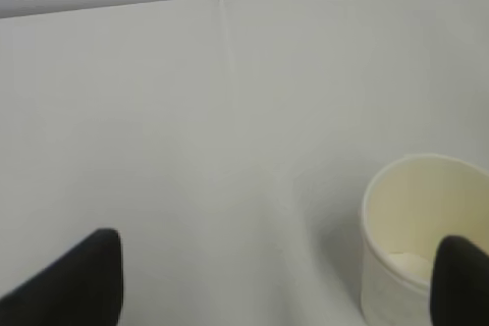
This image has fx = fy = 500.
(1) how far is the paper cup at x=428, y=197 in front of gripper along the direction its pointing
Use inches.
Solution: 5.0 in
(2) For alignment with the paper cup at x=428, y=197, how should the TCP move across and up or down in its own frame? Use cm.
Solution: 7.6 cm right and 5.5 cm down
